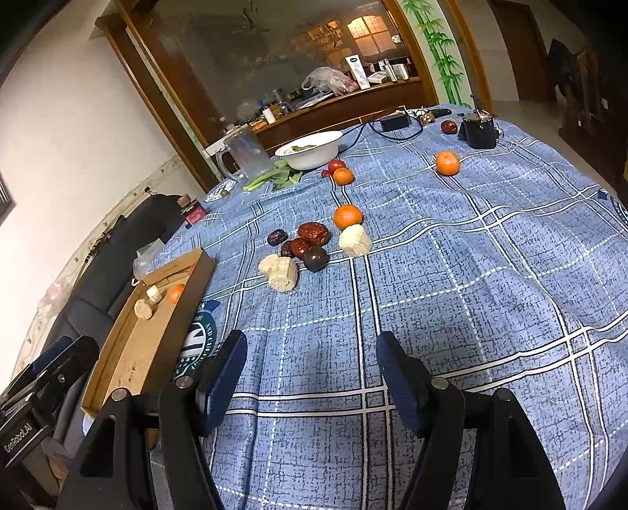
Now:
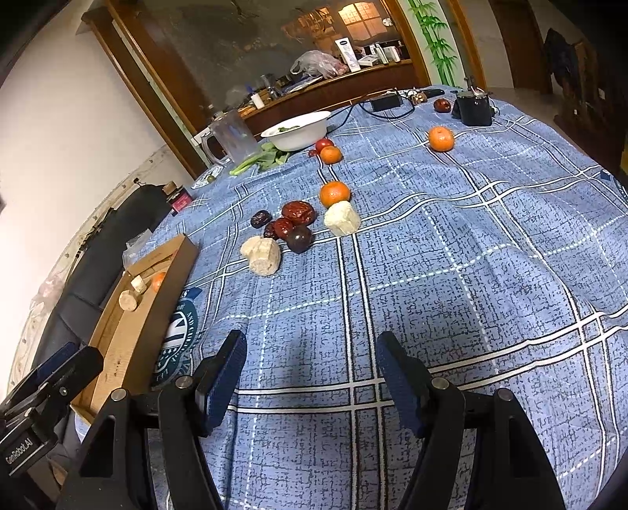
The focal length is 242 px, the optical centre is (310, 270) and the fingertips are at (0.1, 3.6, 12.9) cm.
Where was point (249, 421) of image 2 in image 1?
[268, 424]
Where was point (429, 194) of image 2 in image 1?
[435, 219]
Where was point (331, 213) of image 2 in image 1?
[345, 236]
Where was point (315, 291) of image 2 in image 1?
[330, 307]
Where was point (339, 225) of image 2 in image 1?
[352, 247]
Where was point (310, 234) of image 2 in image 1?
[325, 254]
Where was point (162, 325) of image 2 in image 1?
[180, 335]
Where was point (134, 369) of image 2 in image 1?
[152, 377]
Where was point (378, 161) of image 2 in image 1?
[388, 184]
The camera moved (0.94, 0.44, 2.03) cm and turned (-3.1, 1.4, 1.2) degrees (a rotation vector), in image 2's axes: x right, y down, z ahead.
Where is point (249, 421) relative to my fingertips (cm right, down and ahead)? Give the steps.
In image 1: (268, 424)
Lens distortion: too large to triangulate
Depth ~ 14.1 cm
Right of the camera ~ -4.3 cm
Down from the camera ~ 10.6 cm
Offset = (right, down, depth) - fingertips = (-4.3, 10.6, 14.1) - (0.1, 3.6, 12.9) = (-4.4, 7.0, 1.2) cm
Between the fingers? no
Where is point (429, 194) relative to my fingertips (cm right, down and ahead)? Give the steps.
In image 1: (435, 219)
Lens distortion: too large to triangulate
Depth ~ 19.9 cm
Right of the camera ~ 11.2 cm
Down from the camera ~ -7.1 cm
Offset = (right, down, depth) - fingertips = (11.2, -7.1, 19.9) - (0.1, 3.6, 12.9) = (11.1, -10.7, 7.0) cm
Between the fingers? no
